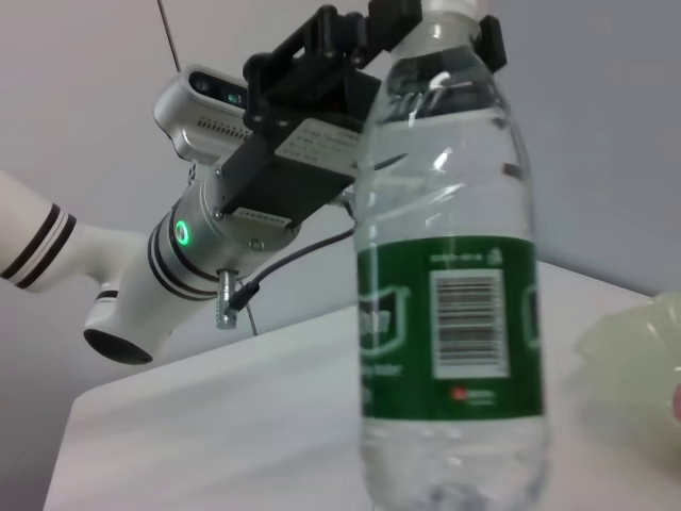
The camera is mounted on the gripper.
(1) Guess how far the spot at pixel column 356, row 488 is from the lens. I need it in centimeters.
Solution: Approximately 45.2 centimeters.
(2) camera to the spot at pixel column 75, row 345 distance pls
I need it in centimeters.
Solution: Approximately 75.4 centimeters.
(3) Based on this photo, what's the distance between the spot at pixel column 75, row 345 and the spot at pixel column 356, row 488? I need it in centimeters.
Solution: Approximately 44.6 centimeters.
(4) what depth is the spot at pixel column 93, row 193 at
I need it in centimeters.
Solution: Approximately 72.5 centimeters.
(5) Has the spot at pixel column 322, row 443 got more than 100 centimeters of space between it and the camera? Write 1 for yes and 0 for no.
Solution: 0
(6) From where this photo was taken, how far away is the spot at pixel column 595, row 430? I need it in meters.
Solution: Approximately 0.456 meters.
